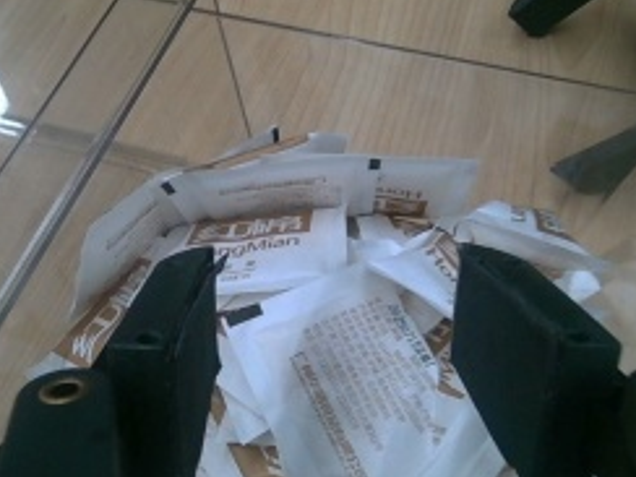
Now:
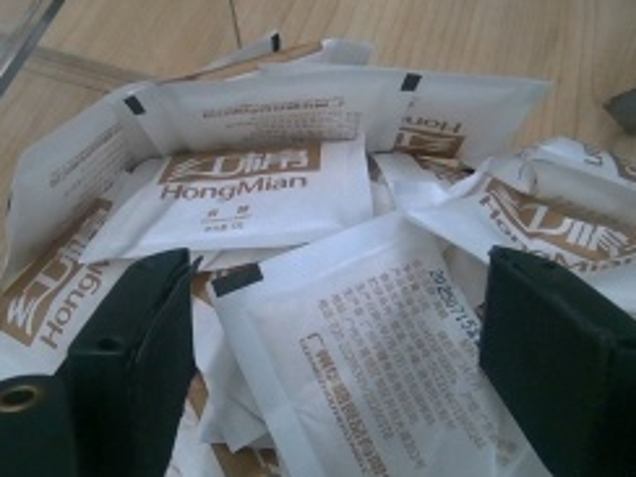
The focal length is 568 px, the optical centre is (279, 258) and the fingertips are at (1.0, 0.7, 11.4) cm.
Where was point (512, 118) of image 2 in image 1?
[460, 187]
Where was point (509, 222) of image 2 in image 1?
[451, 267]
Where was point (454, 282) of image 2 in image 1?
[407, 313]
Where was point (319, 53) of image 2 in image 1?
[305, 144]
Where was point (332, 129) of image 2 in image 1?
[320, 199]
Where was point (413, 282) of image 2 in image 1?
[375, 314]
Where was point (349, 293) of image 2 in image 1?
[326, 322]
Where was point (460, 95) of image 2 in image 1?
[414, 171]
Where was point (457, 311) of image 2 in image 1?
[408, 335]
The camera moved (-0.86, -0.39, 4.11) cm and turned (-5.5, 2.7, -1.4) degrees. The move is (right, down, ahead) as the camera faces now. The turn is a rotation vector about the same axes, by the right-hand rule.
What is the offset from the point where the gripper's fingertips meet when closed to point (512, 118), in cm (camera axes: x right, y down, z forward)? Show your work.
Same point in image 1: (460, 187)
Lens distortion: small
With the camera's turn undone = (460, 187) rotated by (5.5, -2.7, 1.4) degrees = (436, 136)
Disparity in x = 436 - 512 = -76 px
Pixels from centre = 436 - 279 = 157 px
Depth = (focal length * move right - pixels from centre * move ahead) / disparity = (568 * (-0.86) - 157 * 4.11) / (-76) = (-488.48 - 645.27) / (-76) = -1133.75 / (-76) = 14.9 cm
Right of the camera = (x - centre x) * depth / focal length = (512 - 279) * 14.9 / 568 = 6.1 cm
Down from the camera = (y - centre y) * depth / focal length = (118 - 258) * 14.9 / 568 = -3.7 cm
Offset = (right, down, depth) - fingertips = (6.1, -3.7, 14.9) - (1.0, 0.7, 11.4) = (5.1, -4.4, 3.5) cm
Between the fingers? no
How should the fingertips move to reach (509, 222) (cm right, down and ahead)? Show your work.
Same point in image 1: (451, 267)
Lens distortion: small
With the camera's turn undone = (451, 267) rotated by (5.5, -2.7, 1.4) degrees = (423, 216)
Disparity in x = 423 - 509 = -86 px
Pixels from centre = 423 - 279 = 144 px
Depth = (focal length * move right - pixels from centre * move ahead) / disparity = (568 * (-0.86) - 144 * 4.11) / (-86) = (-488.48 - 591.84) / (-86) = -1080.32 / (-86) = 12.6 cm
Right of the camera = (x - centre x) * depth / focal length = (509 - 279) * 12.6 / 568 = 5.1 cm
Down from the camera = (y - centre y) * depth / focal length = (222 - 258) * 12.6 / 568 = -0.8 cm
Offset = (right, down, depth) - fingertips = (5.1, -0.8, 12.6) - (1.0, 0.7, 11.4) = (4.1, -1.5, 1.2) cm
Between the fingers? no
